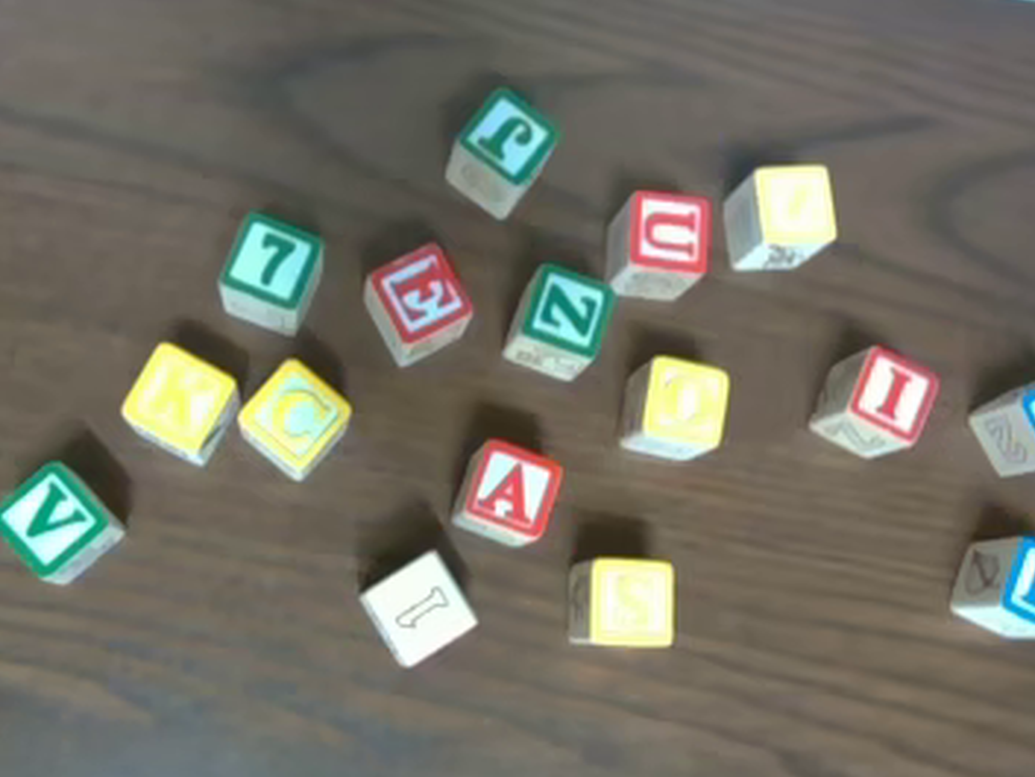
Which direction, right or left, would you tug the green cube seen at (54, 520) to get it farther from the middle of the image? Answer: Left.
Would shifting the green cube seen at (54, 520) to the left, in the camera's view, reduce its clearance from the pale block seen at (420, 608)? Answer: No.
